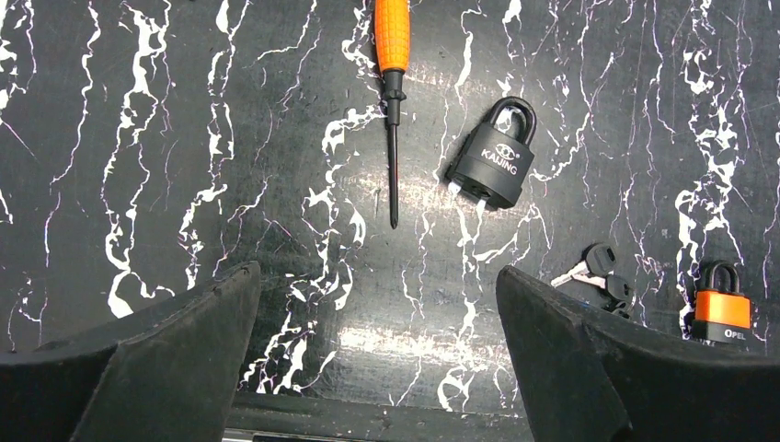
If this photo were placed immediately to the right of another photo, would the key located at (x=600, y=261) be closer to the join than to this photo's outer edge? no
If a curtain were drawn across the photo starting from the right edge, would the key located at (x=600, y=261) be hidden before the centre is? yes
